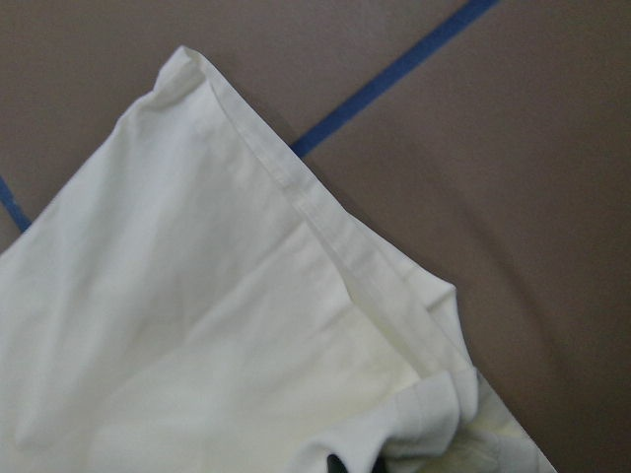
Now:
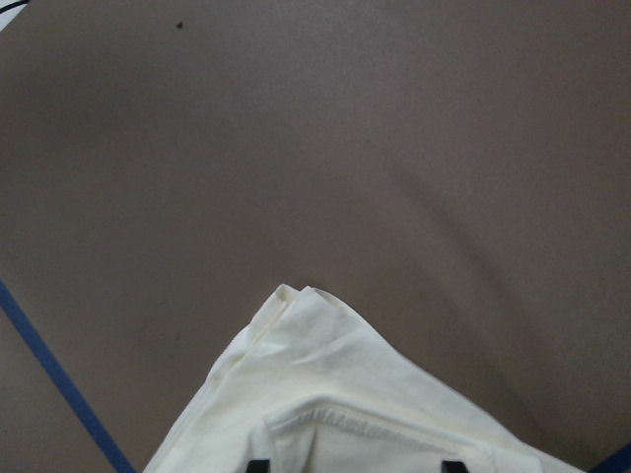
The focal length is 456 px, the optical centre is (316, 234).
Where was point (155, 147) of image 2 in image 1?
out of view
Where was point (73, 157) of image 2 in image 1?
out of view
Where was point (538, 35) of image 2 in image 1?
out of view
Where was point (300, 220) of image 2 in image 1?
out of view
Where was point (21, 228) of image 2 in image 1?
out of view
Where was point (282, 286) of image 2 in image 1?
out of view
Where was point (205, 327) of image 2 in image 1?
out of view
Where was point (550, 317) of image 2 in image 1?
out of view
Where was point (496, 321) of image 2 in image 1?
out of view
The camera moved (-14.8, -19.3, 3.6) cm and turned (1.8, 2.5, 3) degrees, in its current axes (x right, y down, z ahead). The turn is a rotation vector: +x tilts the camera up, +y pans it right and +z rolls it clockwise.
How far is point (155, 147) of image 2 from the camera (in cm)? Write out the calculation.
Same point in image 1: out of view, so can't triangulate
Depth by eye ~ 26.4 cm
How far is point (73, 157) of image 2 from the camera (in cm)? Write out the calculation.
Same point in image 1: out of view, so can't triangulate
Depth by eye ~ 27.1 cm
